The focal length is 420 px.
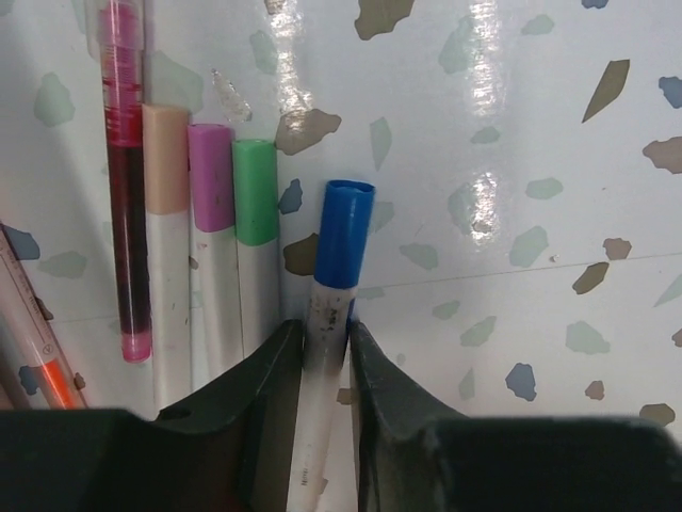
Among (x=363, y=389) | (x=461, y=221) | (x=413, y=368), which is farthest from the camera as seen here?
(x=413, y=368)

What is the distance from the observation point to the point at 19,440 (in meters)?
0.032

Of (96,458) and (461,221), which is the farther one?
(461,221)

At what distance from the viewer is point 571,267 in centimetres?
14.2

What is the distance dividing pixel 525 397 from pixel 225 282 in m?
0.124

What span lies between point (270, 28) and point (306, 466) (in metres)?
0.154

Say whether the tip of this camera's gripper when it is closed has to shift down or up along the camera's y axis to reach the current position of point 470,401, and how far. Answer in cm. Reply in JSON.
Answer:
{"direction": "down", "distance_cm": 3.2}

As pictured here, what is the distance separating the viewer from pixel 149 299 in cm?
14.0

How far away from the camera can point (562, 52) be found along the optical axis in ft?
0.381

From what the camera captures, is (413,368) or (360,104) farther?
(413,368)

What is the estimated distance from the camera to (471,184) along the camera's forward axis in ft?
0.429

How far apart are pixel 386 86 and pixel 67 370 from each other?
0.154 metres

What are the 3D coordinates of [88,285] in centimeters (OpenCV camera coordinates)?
(-9.0, 0.9, 14.4)

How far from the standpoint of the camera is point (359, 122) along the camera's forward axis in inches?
4.85

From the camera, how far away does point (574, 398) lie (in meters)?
0.165

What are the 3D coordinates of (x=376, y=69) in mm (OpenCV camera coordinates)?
(8, -54, 118)

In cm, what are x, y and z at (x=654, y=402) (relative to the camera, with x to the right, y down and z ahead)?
(12.4, 5.8, 16.6)

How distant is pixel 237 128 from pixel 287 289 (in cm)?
5.5

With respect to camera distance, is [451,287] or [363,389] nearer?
[363,389]

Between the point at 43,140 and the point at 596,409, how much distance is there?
0.724ft

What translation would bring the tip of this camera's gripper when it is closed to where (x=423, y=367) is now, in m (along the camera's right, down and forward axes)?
(0.037, 0.017, 0.010)

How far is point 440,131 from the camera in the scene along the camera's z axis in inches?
4.90

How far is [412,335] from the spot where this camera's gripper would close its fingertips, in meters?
0.033

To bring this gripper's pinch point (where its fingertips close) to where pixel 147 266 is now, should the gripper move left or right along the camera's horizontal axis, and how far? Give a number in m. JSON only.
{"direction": "left", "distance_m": 0.057}

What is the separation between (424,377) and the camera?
16.0 centimetres

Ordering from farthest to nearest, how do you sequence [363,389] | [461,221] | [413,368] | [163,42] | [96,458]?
[413,368]
[461,221]
[163,42]
[363,389]
[96,458]

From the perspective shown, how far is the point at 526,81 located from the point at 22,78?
14.5cm
